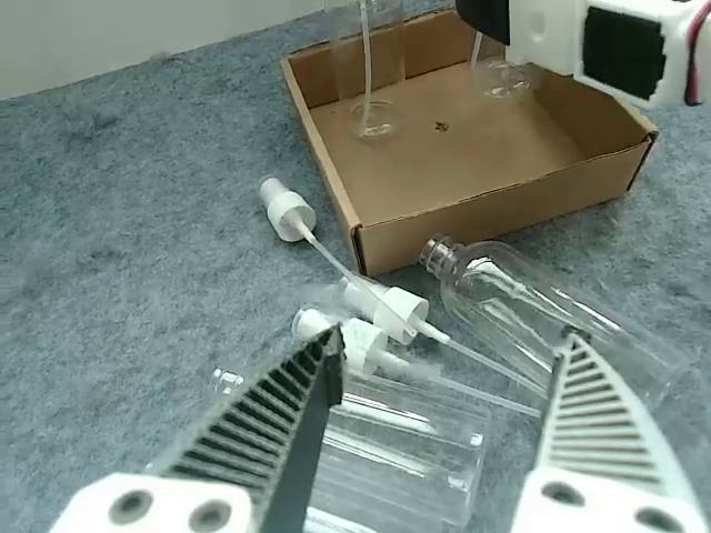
am i right that the spot at pixel (559, 84) is further from camera than the spot at pixel (443, 254)
Yes

Can you tell how much farther the camera is from the spot at pixel (40, 120) than from the uncapped bottle near (533, 317)? [inches] A rough figure will do.
6 in

Estimate the camera's range to the spot at pixel (117, 331). [inches] A rough figure will do.
10 in

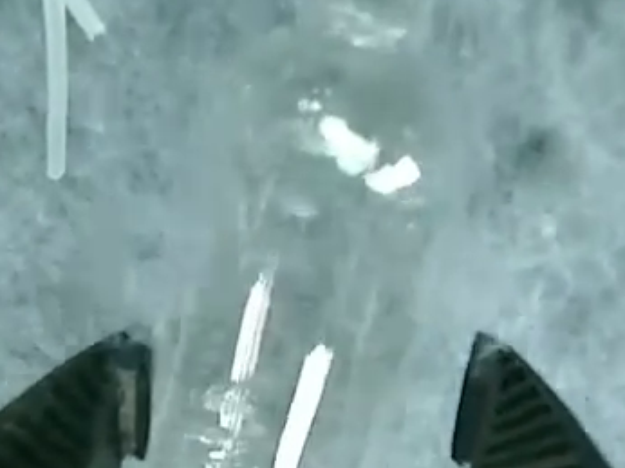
am i right that the spot at pixel (277, 74) is further from camera than the spot at pixel (591, 317)
No

Estimate the camera's range to the spot at pixel (427, 300). [inches] A rough figure will do.
6 in

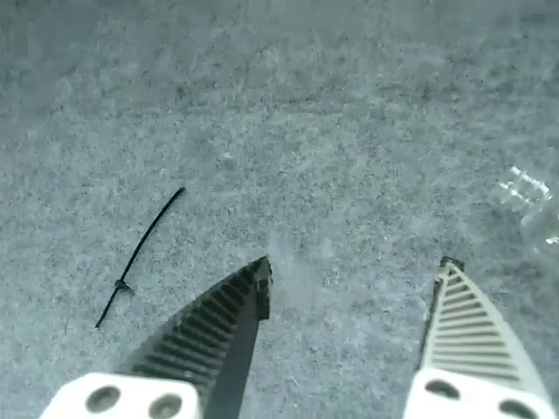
am i right that the spot at pixel (522, 209) is further from camera than the spot at pixel (22, 342)
No

Estimate the camera's range to the spot at pixel (175, 83). [inches] A rough figure will do.
10 in

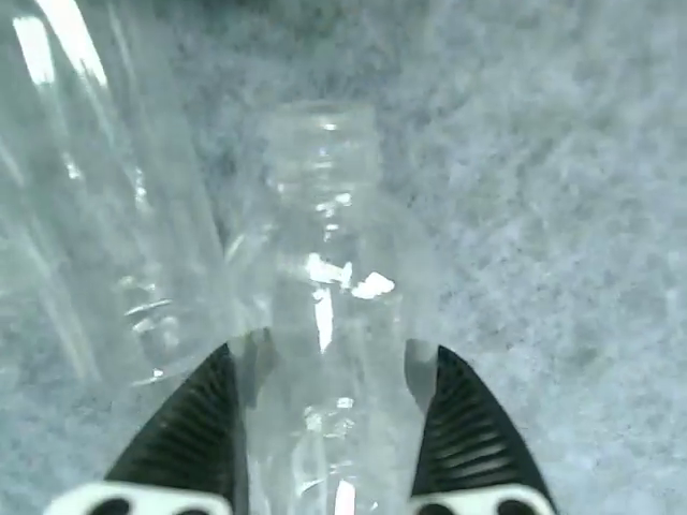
am i right that the spot at pixel (203, 188) is further from camera than the spot at pixel (512, 410)
No

Estimate the camera's range to the spot at pixel (532, 20). [inches] A rough figure will do.
4 in

